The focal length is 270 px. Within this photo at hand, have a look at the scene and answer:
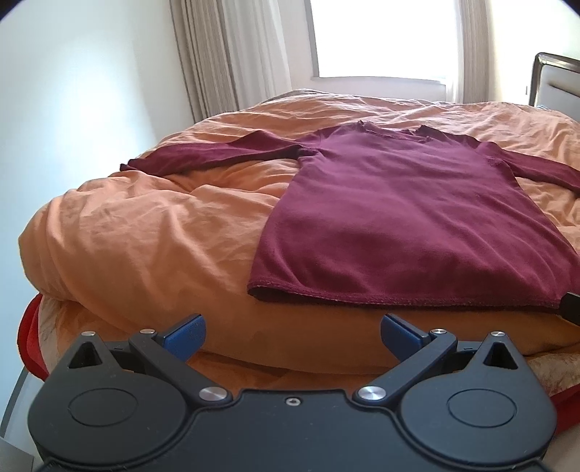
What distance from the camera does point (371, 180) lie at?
0.394 m

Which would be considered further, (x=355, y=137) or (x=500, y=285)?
(x=355, y=137)

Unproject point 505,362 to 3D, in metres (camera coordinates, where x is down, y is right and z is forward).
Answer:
(0.041, 0.076, 0.069)

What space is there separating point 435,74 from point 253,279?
3369mm

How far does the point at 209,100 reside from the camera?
8.453 feet

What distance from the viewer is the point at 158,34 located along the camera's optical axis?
1.769 meters

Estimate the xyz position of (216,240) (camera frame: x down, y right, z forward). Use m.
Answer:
(-0.010, -0.084, 0.287)

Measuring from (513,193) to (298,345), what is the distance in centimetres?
41.2

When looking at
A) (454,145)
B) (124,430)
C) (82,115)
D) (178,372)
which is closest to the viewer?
(124,430)

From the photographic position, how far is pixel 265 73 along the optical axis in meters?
2.366

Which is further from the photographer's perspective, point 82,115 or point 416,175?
point 82,115

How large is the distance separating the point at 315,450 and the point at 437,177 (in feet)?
1.477

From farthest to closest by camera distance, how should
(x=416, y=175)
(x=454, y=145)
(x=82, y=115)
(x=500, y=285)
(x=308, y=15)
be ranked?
(x=308, y=15) → (x=82, y=115) → (x=454, y=145) → (x=416, y=175) → (x=500, y=285)

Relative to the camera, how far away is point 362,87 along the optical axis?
2445 mm

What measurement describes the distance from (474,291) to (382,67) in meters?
3.103

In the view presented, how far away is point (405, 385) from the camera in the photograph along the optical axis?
63 mm

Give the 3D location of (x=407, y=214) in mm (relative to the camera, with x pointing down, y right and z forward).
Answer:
(-41, 133, 297)

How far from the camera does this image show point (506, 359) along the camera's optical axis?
2.71 inches

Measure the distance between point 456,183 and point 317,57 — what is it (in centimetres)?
271.3

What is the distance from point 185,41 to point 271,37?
958 mm

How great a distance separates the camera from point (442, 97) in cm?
232.7

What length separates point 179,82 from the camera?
232.5 centimetres

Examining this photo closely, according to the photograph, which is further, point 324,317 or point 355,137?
point 355,137
